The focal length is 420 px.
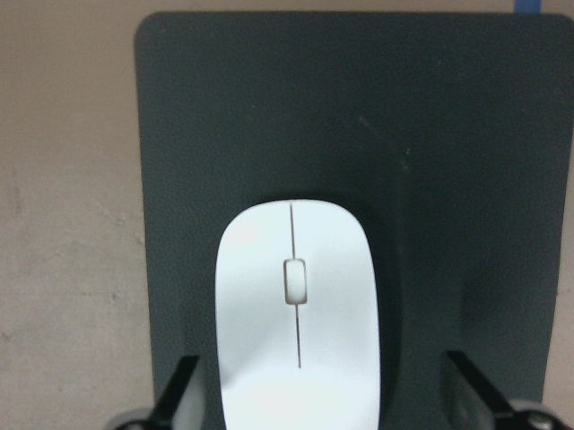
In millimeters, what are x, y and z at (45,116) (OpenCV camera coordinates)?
(-92, -37, 156)

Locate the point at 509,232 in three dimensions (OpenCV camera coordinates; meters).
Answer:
(0.087, 0.007, 0.164)

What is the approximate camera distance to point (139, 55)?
153mm

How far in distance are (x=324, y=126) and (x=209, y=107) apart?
4.4 cm

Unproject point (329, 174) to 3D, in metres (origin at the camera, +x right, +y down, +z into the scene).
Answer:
(0.016, -0.016, 0.160)

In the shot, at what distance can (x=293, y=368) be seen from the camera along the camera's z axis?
147mm

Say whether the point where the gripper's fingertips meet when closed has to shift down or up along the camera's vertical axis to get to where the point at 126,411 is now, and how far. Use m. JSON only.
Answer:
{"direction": "down", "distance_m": 0.026}

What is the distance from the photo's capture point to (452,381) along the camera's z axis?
0.445 ft

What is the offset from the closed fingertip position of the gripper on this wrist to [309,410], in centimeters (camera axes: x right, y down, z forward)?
(-0.4, 1.3, -1.0)

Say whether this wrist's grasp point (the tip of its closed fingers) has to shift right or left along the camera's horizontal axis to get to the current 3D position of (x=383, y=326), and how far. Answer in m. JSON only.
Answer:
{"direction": "right", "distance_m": 0.027}

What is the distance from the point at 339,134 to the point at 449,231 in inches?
2.27

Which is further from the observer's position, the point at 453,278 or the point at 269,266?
the point at 453,278

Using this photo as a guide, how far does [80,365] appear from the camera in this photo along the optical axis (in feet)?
0.57

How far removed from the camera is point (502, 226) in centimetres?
16.3

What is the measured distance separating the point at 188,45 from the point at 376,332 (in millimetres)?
124

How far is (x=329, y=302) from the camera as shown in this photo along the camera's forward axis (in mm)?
145

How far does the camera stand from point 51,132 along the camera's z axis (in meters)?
0.16

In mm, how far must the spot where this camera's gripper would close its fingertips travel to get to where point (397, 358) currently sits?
36

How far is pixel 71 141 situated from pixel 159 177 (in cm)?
3.6

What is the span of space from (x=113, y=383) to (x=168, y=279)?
52 mm

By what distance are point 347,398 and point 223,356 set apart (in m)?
0.05

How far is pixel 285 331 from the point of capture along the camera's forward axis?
14.5cm

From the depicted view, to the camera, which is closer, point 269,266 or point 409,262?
point 269,266

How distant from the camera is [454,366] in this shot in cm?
13.5
